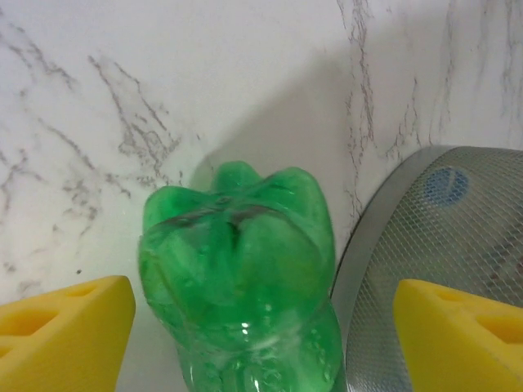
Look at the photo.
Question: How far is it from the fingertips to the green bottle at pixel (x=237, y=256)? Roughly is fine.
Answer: 1in.

